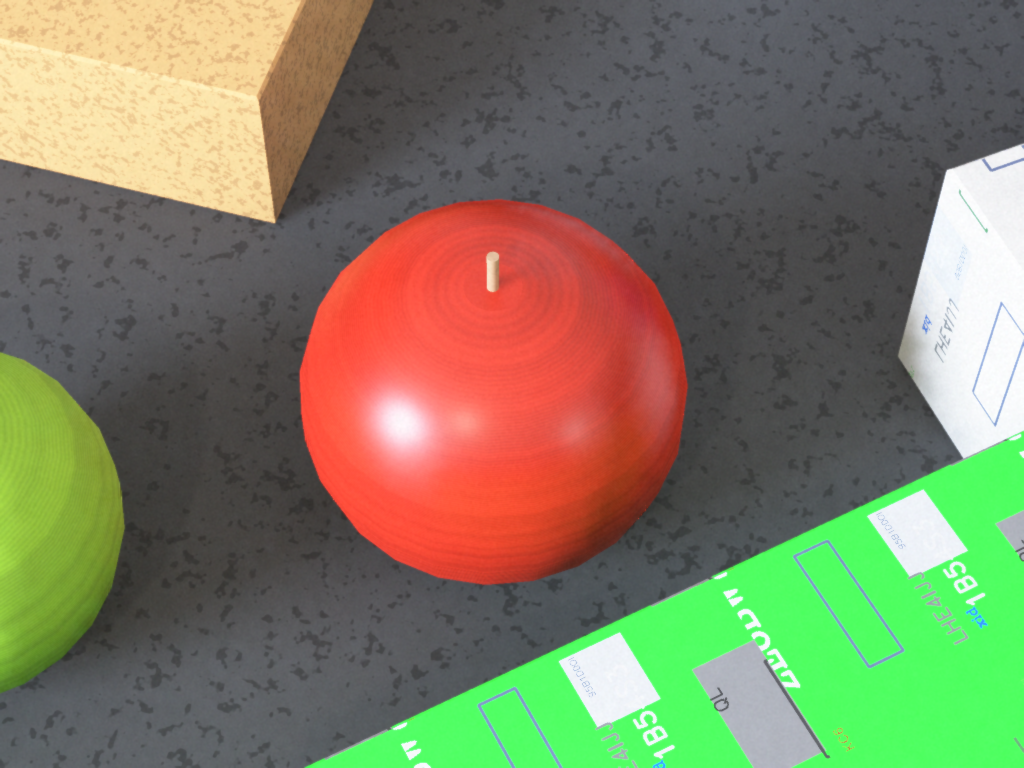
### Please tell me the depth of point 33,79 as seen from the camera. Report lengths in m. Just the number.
0.537

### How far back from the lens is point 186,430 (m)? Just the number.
0.524

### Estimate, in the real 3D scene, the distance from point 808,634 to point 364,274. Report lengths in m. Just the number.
0.121

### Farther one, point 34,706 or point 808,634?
point 34,706

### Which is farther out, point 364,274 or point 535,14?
point 535,14

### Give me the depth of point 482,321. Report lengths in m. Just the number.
0.447

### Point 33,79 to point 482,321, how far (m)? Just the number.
0.155

